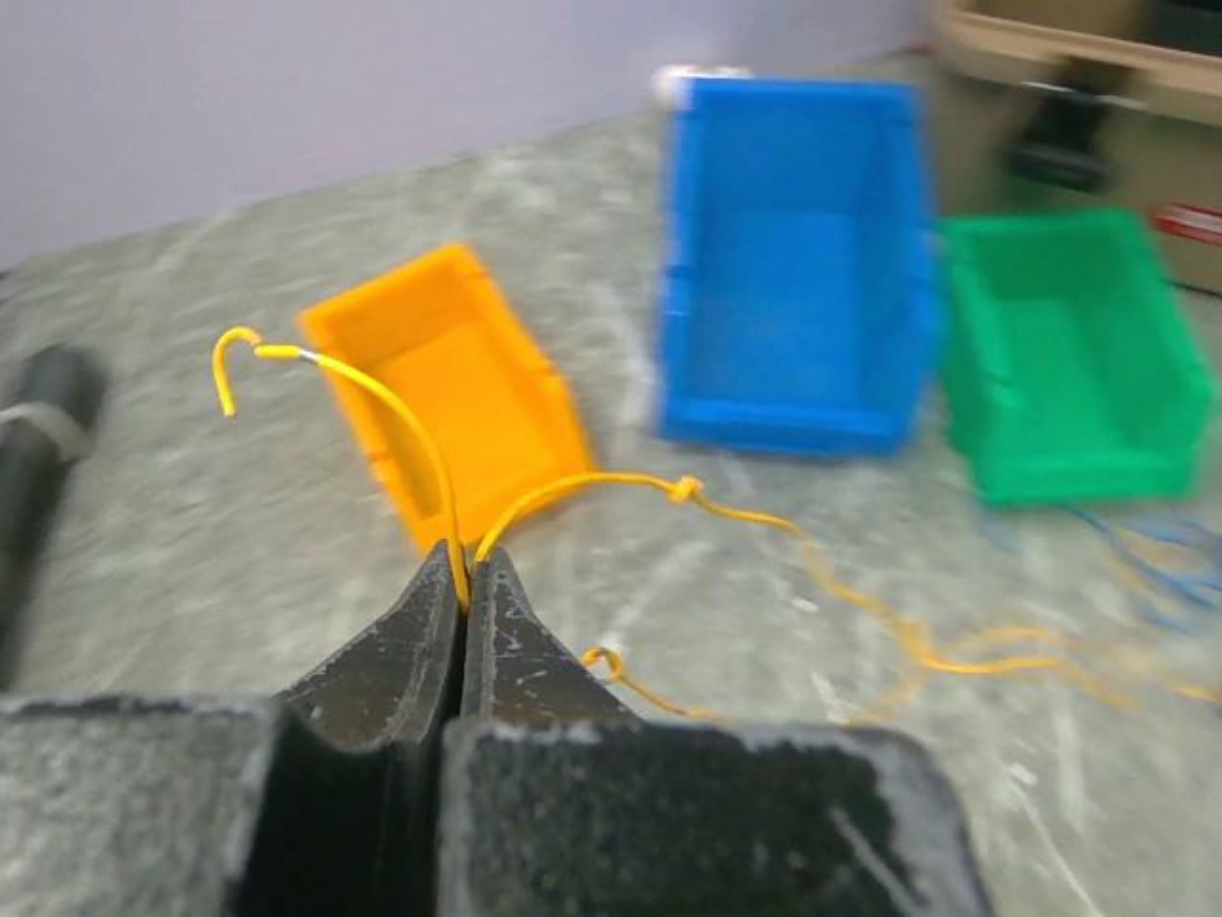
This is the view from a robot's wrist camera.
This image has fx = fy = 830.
Using the orange bin at (426, 329) as the anchor, say whether the blue bin at (802, 314) is right or left of it in the image.
Right
Looking at this image, is the blue bin at (802, 314) too wide for a gripper whose fingers open to 7 centimetres? Yes or no?
Yes
